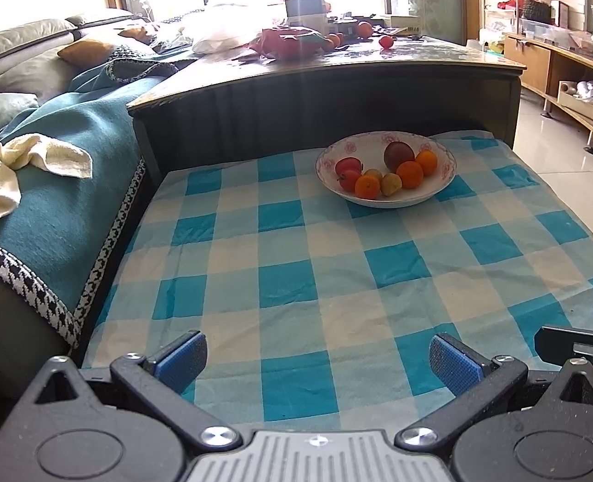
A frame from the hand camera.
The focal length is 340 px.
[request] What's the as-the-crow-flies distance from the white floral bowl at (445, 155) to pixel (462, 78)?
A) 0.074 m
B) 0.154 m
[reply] B
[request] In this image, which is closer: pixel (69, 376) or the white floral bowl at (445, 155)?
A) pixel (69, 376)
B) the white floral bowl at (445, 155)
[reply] A
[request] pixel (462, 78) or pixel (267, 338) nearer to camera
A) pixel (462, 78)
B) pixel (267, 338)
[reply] B
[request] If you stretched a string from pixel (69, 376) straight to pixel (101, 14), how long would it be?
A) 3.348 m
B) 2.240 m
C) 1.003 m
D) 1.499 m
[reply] B
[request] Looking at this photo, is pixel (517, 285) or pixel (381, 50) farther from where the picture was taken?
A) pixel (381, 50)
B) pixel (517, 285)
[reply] A
